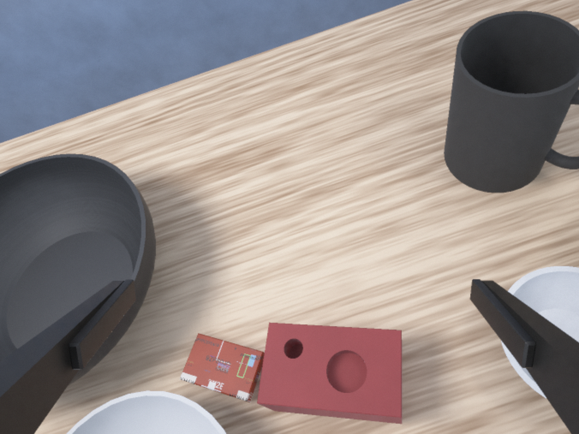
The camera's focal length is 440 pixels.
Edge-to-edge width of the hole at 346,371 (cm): 2.6
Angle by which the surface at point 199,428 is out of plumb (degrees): 41
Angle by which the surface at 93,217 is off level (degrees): 36
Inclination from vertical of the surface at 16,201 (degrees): 27
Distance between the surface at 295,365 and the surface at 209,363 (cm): 8.4
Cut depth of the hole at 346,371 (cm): 0.8
